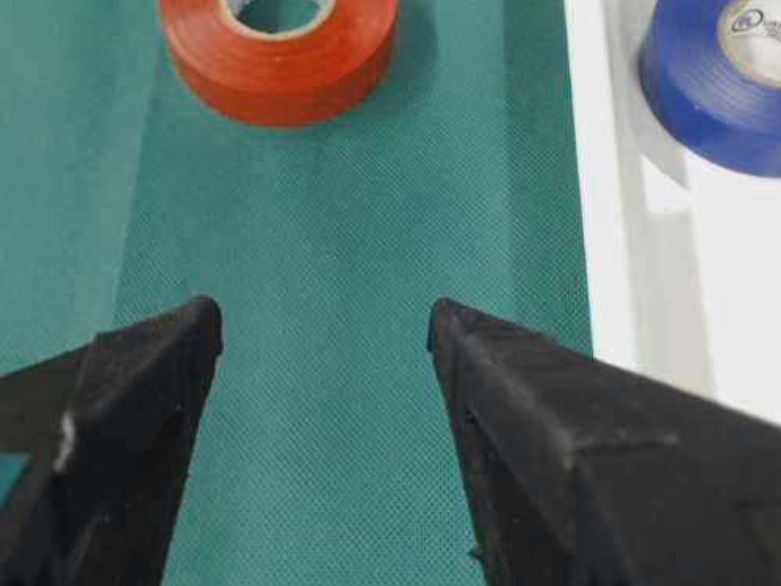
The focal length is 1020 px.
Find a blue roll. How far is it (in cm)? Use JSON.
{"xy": [745, 61], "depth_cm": 32.1}
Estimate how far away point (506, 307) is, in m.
0.289
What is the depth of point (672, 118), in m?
0.305
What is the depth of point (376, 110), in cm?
31.8
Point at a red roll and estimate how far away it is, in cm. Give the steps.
Location: (299, 77)
Edges: (160, 14), (395, 14)
Size in the image = 395 - 160 = 235 px
True size: about 7.1 cm
Depth = focal length * true size / size in the image = 1020 * 7.1 / 235 = 30.8 cm
